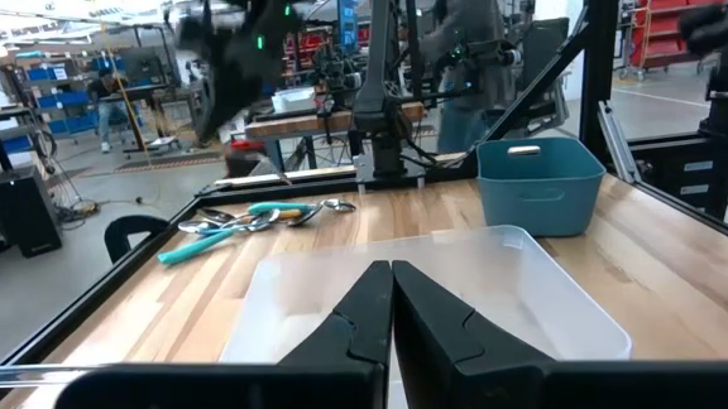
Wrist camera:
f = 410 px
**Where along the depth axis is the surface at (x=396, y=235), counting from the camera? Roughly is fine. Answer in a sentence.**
From the lens, the surface at (x=396, y=235) is about 57 cm away.

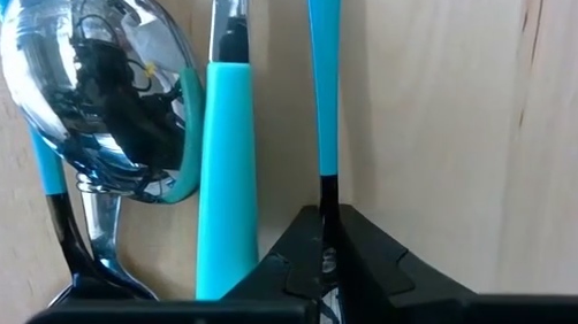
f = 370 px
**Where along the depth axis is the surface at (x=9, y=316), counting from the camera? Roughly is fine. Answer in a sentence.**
From the lens, the surface at (x=9, y=316) is about 11 cm away.

